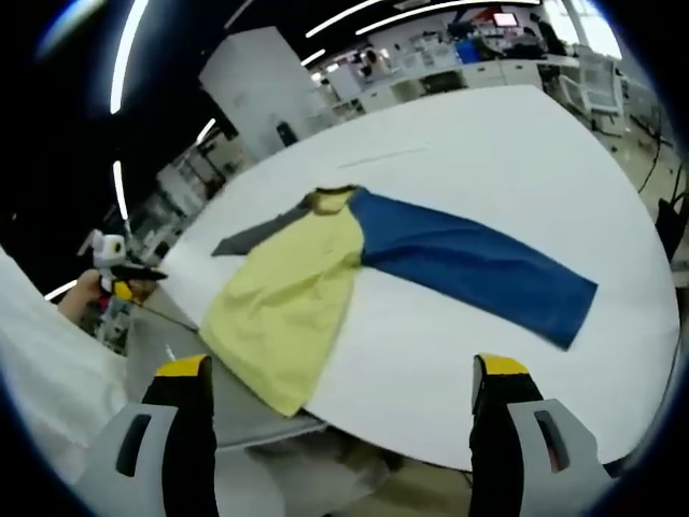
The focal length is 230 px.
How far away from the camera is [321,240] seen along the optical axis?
1.386 feet

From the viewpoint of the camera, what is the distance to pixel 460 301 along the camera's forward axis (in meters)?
0.220

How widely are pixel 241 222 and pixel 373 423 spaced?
31.15 inches

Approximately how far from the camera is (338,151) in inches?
30.51

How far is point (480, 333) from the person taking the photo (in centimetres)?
18.5

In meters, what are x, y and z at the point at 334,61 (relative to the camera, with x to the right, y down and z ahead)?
(-0.167, -4.723, 3.981)

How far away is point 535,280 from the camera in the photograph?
179 millimetres

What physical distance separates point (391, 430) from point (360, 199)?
38.0 centimetres

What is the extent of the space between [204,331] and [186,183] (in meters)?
5.721

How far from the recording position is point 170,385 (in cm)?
6.3

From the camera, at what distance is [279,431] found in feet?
0.597

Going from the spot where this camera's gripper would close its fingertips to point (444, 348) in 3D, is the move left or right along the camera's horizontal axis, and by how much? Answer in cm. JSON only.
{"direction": "right", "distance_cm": 9.0}

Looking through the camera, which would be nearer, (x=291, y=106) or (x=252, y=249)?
(x=252, y=249)

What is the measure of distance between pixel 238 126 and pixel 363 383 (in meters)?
3.726

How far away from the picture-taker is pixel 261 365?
0.283 meters

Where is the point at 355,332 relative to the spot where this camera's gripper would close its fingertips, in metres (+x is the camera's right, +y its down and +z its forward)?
(0.006, 0.032, 0.135)

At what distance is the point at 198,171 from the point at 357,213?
5.985 metres

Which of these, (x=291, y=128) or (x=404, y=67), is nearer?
(x=404, y=67)

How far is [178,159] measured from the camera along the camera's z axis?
423.7 centimetres

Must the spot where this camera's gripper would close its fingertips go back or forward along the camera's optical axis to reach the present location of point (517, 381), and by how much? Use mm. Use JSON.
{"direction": "back", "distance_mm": 65}

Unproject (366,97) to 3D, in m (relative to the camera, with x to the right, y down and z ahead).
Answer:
(0.272, -1.734, 2.010)

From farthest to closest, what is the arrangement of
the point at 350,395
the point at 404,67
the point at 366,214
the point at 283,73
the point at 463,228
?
the point at 283,73 → the point at 404,67 → the point at 366,214 → the point at 463,228 → the point at 350,395

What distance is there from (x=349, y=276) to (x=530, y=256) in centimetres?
24.2

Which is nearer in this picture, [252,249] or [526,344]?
[526,344]

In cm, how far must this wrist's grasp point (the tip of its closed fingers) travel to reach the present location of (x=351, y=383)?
12.2

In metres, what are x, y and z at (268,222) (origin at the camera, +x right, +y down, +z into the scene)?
(-0.207, -0.104, 0.626)

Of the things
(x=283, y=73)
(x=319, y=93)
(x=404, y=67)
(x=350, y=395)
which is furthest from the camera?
(x=283, y=73)
